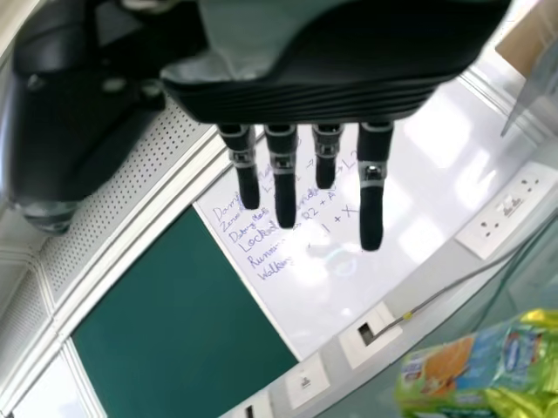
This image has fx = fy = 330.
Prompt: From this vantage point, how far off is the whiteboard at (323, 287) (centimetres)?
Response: approximately 66 centimetres

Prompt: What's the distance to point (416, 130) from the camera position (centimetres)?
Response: approximately 66 centimetres

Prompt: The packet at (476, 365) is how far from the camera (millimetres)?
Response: approximately 122 millimetres

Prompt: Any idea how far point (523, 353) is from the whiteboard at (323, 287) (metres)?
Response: approximately 0.56 metres

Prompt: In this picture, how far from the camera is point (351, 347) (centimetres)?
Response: approximately 56 centimetres

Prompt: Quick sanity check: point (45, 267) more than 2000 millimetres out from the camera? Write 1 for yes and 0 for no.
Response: 0

